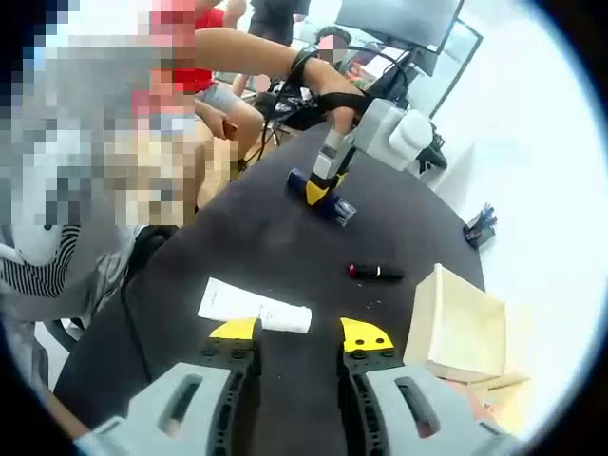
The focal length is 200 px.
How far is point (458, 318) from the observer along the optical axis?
0.234 m

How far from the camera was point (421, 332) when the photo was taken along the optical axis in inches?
7.03

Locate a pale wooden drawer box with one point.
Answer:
(456,323)

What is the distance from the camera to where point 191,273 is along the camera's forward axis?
0.197 m

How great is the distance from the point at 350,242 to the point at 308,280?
100 mm

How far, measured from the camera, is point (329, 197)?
306 mm

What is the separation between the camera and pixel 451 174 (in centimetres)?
93.4

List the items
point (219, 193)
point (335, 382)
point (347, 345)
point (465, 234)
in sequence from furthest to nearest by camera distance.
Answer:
point (465, 234)
point (219, 193)
point (335, 382)
point (347, 345)

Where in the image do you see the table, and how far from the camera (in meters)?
[237,247], 0.237 meters

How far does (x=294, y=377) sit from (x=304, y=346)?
3.9 centimetres

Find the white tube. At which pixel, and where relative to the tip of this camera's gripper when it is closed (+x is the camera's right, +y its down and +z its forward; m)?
(255, 309), offset (-0.059, 0.027, 0.059)

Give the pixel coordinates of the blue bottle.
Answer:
(334, 207)

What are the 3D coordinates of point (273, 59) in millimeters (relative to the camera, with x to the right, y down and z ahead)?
(-37, -215, 188)

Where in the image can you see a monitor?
(399, 19)

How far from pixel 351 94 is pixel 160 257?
28.7 centimetres

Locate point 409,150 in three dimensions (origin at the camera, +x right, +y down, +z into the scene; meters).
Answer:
(0.105, -0.075, 0.166)

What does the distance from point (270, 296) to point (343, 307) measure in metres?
0.094

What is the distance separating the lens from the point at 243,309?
0.609ft

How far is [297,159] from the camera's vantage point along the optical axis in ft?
1.280

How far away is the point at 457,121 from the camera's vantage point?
106.1 cm

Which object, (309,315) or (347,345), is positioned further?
(309,315)

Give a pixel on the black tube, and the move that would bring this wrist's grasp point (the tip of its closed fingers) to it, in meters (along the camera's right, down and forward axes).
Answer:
(376, 273), offset (0.097, 0.011, 0.146)

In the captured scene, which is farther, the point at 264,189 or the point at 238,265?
the point at 264,189
